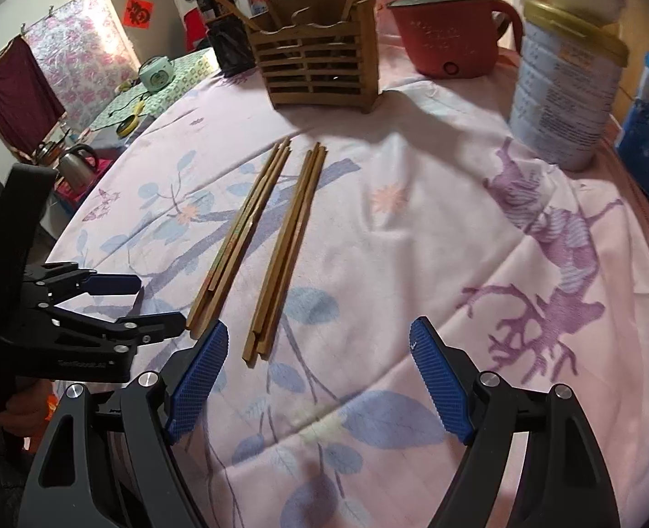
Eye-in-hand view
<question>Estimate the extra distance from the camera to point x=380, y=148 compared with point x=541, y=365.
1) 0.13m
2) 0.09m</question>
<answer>1</answer>
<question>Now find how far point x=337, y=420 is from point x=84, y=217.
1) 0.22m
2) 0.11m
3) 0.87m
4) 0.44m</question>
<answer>4</answer>
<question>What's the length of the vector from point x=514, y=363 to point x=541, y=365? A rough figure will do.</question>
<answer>0.02m</answer>
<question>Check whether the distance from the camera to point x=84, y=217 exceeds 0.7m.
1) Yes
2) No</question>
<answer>2</answer>
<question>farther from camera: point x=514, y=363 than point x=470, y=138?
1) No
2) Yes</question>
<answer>1</answer>
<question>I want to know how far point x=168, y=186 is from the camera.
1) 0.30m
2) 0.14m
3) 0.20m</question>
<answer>1</answer>
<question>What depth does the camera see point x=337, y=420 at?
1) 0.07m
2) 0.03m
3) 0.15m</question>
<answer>3</answer>
